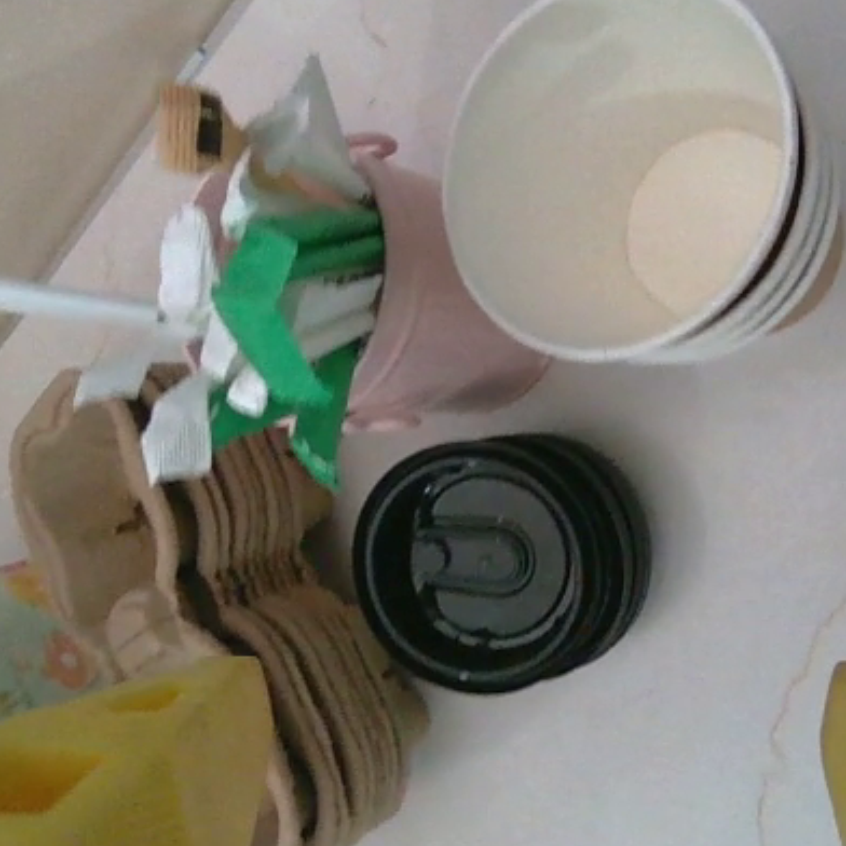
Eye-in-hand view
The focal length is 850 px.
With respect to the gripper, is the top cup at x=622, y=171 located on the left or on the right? right
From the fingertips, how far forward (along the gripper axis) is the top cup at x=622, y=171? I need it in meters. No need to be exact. roughly 0.21m
